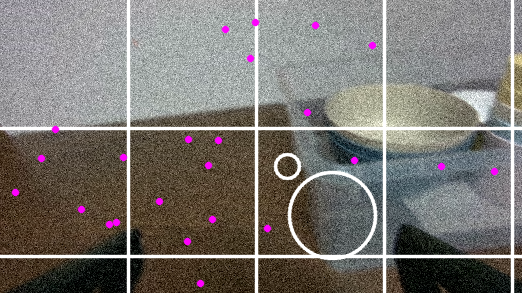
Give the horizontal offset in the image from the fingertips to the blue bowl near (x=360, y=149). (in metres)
Right 0.107 metres.
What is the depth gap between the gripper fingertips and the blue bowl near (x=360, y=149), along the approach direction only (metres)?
0.188 metres.
